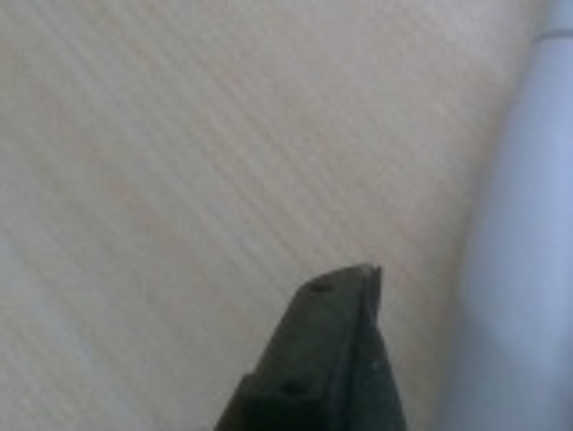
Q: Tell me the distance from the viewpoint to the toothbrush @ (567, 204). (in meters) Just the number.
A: 0.090
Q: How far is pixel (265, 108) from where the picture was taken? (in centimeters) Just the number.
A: 13.9
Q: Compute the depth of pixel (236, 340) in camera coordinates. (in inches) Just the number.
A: 5.3
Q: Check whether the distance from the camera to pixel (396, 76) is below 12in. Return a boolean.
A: True
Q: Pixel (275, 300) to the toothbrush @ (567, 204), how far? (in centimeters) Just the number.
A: 5.9
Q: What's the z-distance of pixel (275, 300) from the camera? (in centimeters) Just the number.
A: 13.4
